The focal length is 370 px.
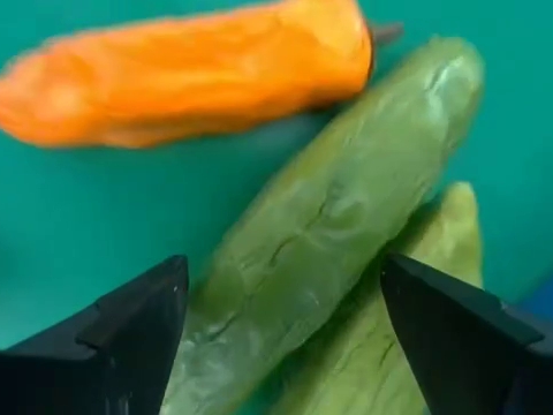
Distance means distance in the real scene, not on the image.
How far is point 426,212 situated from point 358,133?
0.036m

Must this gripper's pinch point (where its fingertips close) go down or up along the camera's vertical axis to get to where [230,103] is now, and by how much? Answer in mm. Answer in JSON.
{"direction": "up", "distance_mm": 52}

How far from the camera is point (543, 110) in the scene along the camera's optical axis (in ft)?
0.540

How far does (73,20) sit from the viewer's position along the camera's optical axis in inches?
5.41

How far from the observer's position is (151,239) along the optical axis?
15.0 centimetres

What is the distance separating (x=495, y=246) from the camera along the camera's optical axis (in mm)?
168

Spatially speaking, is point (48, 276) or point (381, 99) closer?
point (381, 99)

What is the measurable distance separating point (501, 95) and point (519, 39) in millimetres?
23

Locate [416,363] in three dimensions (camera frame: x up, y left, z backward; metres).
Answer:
(-0.038, -0.034, -0.092)

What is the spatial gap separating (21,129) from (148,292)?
0.268 ft

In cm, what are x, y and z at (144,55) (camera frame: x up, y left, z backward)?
(4.6, 4.0, -11.1)

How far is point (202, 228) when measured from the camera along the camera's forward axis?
15.2 centimetres

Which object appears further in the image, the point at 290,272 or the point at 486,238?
the point at 486,238

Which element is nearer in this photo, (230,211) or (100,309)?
(100,309)

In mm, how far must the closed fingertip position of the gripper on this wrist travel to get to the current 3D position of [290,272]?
6

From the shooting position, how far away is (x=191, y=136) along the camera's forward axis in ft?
0.476

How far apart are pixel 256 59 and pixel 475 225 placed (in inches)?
3.42

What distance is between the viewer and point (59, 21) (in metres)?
0.137

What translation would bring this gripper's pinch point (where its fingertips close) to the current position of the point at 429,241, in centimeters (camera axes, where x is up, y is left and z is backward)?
(0.8, -4.3, -0.8)

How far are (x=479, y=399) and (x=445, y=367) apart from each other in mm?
10

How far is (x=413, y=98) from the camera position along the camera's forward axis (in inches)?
4.28

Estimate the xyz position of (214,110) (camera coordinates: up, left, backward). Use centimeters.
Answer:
(3.2, 2.0, -12.2)

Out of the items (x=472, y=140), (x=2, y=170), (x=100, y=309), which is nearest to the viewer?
(x=100, y=309)

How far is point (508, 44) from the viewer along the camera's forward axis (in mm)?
159

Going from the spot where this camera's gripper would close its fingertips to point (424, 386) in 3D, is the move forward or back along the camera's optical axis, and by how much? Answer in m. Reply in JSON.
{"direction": "back", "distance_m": 0.021}

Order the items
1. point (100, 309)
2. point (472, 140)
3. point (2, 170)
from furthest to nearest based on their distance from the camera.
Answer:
point (472, 140) > point (2, 170) > point (100, 309)

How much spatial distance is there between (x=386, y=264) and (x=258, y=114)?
6.8cm
